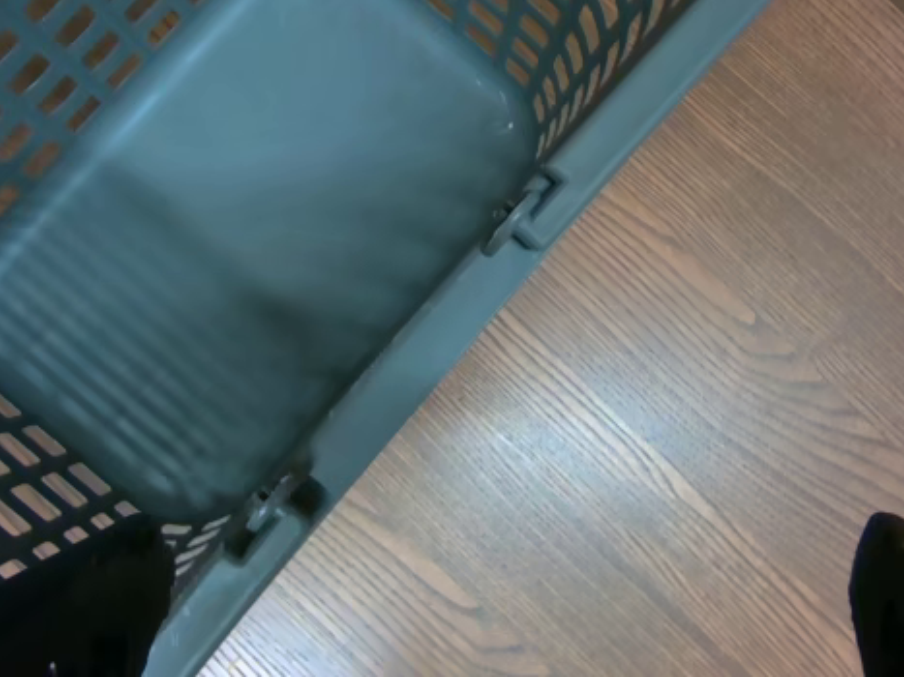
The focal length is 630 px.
| the basket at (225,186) horizontal offset from tool tip | 18 centimetres to the left |
